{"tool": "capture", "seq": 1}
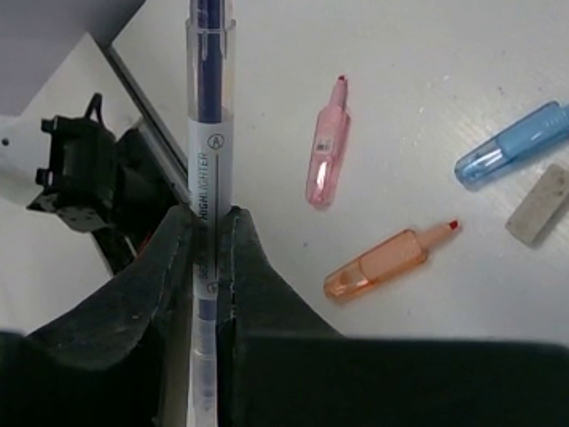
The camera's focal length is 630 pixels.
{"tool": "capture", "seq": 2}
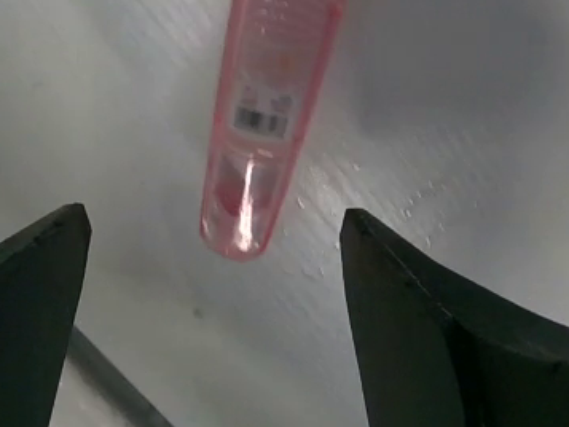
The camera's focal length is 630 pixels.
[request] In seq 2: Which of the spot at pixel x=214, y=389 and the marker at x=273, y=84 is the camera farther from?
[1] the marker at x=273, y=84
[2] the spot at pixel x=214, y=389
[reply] 2
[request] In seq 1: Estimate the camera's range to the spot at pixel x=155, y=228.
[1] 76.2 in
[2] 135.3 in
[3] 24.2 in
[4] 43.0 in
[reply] 3
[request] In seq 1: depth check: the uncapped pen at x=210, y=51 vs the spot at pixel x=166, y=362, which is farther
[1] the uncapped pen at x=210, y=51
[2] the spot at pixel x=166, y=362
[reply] 1
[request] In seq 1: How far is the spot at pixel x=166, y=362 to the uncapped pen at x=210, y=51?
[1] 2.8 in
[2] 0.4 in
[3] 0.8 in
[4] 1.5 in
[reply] 1
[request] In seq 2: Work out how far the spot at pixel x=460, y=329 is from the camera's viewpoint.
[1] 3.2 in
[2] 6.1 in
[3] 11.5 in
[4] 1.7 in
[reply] 1
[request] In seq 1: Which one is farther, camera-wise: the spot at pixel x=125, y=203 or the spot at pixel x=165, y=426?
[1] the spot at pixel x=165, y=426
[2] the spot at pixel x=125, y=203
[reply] 2
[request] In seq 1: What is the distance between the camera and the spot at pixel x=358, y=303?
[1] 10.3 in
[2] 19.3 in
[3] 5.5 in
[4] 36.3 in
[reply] 2
